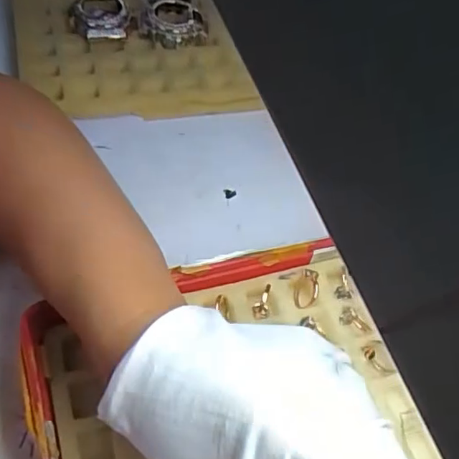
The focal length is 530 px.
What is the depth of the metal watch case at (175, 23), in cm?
42.2
